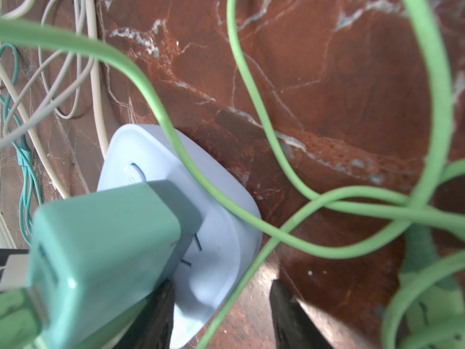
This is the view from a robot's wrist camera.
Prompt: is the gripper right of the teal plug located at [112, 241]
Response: yes

